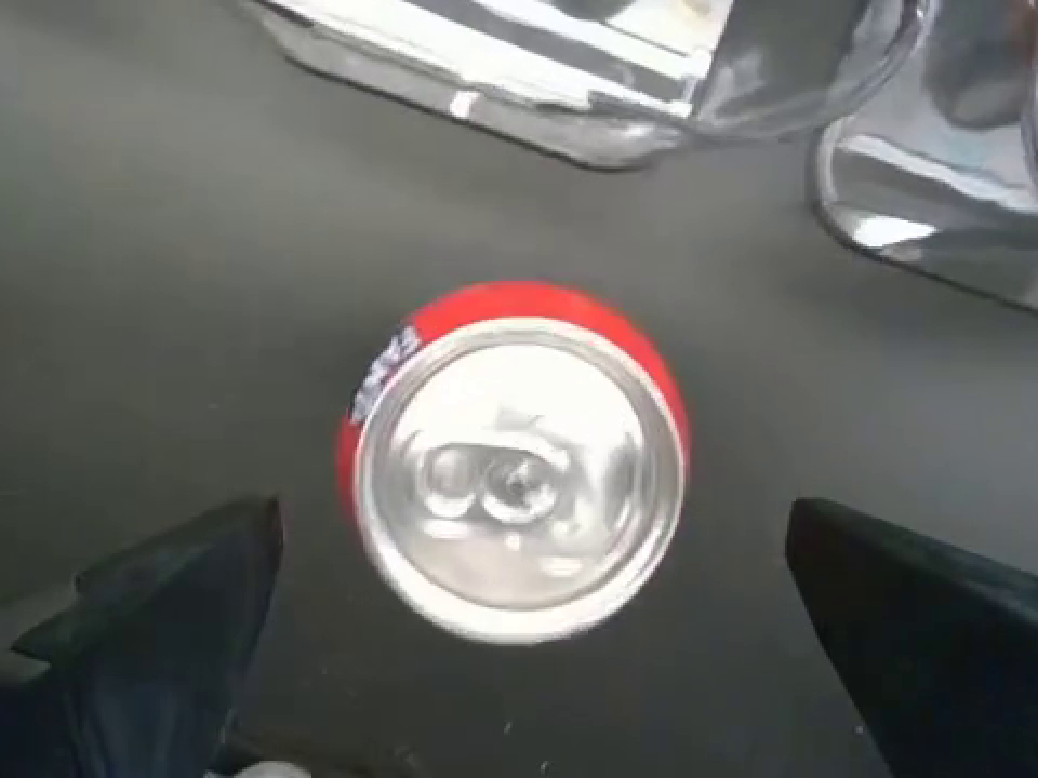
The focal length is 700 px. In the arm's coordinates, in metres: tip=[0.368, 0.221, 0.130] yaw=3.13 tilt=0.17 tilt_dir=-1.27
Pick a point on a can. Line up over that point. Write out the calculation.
Can: pixel (513, 441)
Spot straight below the gripper: (535, 493)
Error right in the image ≈ -0.004 m
Error up in the image ≈ 0.009 m
Image right, in the arm's axes = (cos(yaw), sin(yaw)) = (cos(3.13), sin(3.13)) = (-1.000, 0.012)
Image up, in the arm's axes = (-sin(yaw), cos(yaw)) = (-0.012, -1.000)
Move = error right × image right + error up × image up = -0.004 × (-1.000, 0.012) + 0.009 × (-0.012, -1.000) = (0.004, -0.009) m
New position = tip + move = (0.368, 0.221) + (0.004, -0.009) = (0.372, 0.212) m
Distance to move = √(0.004² + (-0.009)²) = 0.010 m
Lined up before the move (within 0.02 m)? 0.010 < 0.02, so yes
